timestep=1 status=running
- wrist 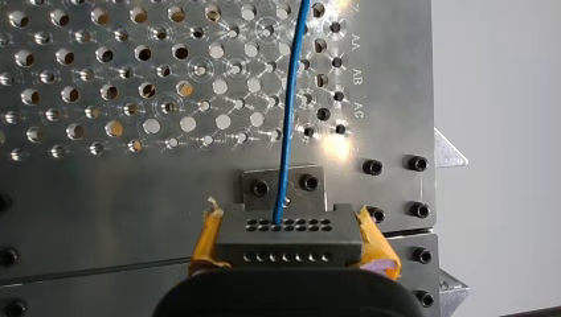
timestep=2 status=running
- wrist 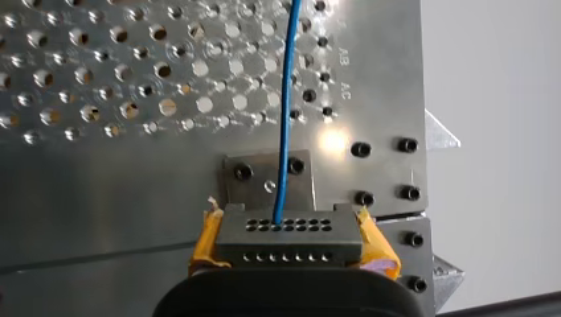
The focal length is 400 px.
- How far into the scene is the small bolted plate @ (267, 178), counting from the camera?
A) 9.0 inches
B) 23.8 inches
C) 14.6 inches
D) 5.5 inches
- A) 9.0 inches
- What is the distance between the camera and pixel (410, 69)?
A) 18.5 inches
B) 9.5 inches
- B) 9.5 inches
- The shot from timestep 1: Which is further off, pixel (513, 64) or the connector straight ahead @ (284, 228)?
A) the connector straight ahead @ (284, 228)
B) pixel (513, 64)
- B) pixel (513, 64)
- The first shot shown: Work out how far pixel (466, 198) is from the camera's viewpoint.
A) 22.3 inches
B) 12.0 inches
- B) 12.0 inches
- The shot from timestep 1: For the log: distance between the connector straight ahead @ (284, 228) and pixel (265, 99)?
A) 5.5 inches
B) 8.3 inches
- A) 5.5 inches
